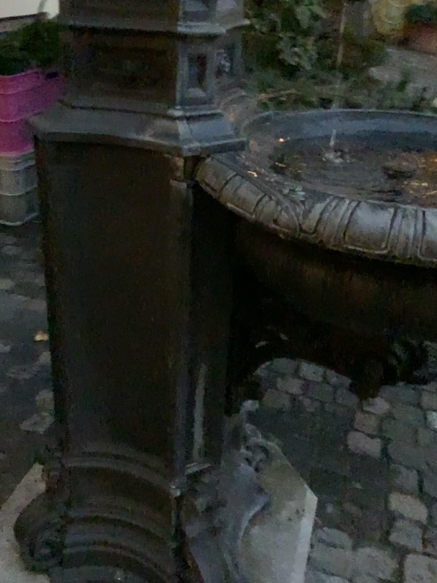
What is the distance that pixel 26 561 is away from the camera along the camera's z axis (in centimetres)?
137

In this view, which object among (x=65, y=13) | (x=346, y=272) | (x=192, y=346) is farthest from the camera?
(x=192, y=346)

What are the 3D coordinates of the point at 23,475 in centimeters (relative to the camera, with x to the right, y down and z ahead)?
(-48, 46, 162)

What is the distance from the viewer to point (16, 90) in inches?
114

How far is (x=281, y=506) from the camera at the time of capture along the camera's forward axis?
1.57m

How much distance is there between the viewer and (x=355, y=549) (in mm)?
1642

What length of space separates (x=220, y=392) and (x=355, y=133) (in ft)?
1.80

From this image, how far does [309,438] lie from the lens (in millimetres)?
1986

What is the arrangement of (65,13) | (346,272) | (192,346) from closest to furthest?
(346,272) < (65,13) < (192,346)

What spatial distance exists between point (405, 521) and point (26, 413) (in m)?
1.11

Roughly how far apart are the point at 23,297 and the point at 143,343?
1.51 m

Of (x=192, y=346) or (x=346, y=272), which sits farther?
(x=192, y=346)

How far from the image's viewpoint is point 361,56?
107 inches

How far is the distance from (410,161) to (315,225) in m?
0.42

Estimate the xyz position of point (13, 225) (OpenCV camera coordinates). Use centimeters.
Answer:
(-97, -31, 304)

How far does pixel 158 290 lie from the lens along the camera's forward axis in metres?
1.09

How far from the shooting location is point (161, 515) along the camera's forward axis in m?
1.32

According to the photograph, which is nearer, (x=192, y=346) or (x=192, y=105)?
(x=192, y=105)

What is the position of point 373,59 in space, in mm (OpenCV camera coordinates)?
(656, -977, 2724)

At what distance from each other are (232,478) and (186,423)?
381mm

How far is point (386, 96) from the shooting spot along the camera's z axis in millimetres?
2432

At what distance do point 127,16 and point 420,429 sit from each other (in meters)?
1.61

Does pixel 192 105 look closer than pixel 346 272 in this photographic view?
No
